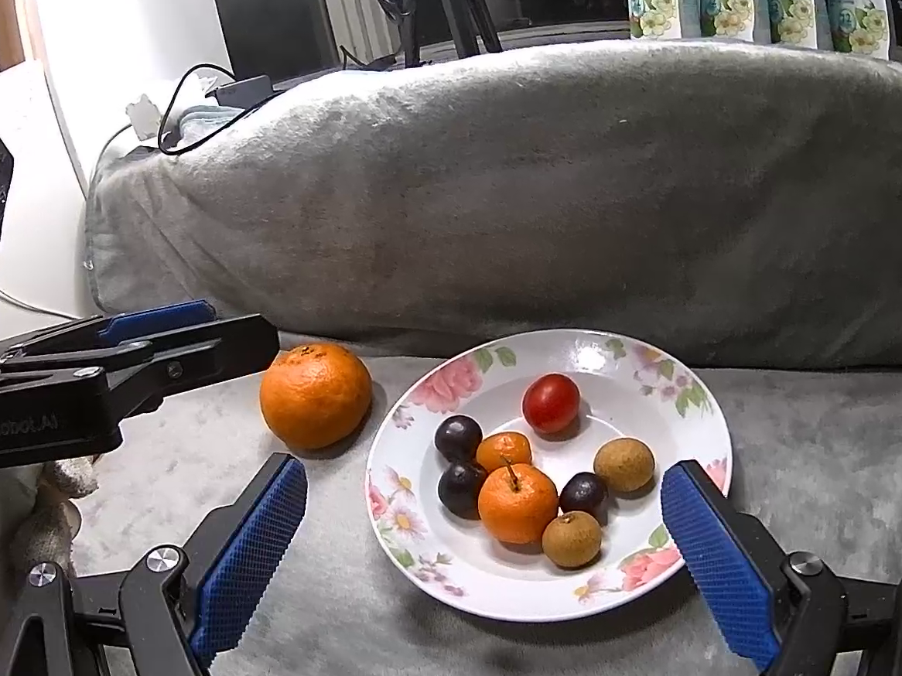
> how wide would u say the red tomato is
A: 3.2 cm
B: 5.6 cm
A
> So how far away from us is the large grey cushion at (737, 204) in this picture?
A: 11.8 cm
B: 22.0 cm
B
> For the log: distance between the large grey cushion at (737, 204) and the large orange at (316, 389)?
A: 25.7 cm
B: 17.7 cm
A
